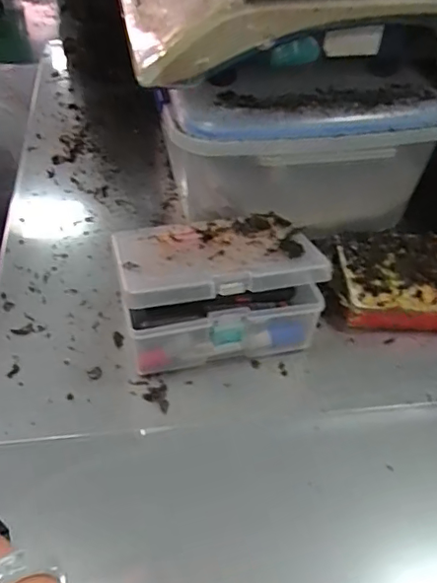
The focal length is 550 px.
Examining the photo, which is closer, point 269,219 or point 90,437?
point 90,437

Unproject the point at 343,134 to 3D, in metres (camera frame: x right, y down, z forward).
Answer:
(0.119, -0.150, 0.534)

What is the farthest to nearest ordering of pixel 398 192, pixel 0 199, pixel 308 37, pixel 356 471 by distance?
1. pixel 0 199
2. pixel 398 192
3. pixel 308 37
4. pixel 356 471

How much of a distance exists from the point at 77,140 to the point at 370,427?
24.08 inches

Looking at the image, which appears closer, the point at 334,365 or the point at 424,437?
the point at 424,437

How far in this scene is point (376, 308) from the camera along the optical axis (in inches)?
21.32

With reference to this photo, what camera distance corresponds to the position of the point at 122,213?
0.711 metres

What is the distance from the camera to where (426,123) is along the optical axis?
21.82 inches

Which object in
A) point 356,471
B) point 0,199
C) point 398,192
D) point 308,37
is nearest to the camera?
point 356,471

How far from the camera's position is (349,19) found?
506mm

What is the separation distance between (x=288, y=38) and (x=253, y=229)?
181 mm

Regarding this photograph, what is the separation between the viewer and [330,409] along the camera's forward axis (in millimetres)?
488

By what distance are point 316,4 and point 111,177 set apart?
0.389 m

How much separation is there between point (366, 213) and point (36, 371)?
0.425m

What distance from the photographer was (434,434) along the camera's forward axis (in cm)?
47.2

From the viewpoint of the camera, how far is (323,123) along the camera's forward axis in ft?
1.759

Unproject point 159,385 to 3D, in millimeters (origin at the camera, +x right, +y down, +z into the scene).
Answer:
(-54, 86, 501)

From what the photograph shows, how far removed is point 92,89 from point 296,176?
0.591 meters

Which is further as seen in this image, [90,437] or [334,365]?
[334,365]

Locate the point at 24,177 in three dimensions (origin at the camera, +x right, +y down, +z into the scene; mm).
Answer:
(-282, -166, 783)

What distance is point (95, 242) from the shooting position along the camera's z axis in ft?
2.187

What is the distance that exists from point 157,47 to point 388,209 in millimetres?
326

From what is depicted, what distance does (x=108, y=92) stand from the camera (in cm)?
100.2
